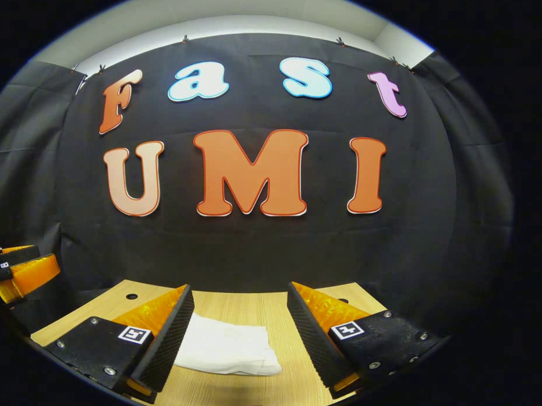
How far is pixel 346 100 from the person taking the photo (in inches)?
20.65

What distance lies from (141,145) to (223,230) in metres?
0.441

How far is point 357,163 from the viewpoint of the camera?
55.9cm

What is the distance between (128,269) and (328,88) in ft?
3.702

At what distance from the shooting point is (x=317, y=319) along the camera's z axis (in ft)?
0.287

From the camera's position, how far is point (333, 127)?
1.769 feet

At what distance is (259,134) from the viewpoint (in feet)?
1.748

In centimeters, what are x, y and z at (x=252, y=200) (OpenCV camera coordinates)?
(-5.3, -0.7, 55.6)

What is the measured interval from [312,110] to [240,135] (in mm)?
253

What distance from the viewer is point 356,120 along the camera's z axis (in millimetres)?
538

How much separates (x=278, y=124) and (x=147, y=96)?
19.74 inches

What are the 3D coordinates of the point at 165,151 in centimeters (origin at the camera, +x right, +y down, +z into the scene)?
(-33.8, -19.7, 51.8)

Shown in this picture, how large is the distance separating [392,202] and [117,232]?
1.069 metres

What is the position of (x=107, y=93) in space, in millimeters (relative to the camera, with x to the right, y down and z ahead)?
(-671, -568, 435)

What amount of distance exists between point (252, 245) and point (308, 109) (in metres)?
0.533

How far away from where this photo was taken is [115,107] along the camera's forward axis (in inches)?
18.09

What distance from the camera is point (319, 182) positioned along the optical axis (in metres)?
0.570

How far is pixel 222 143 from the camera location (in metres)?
0.517
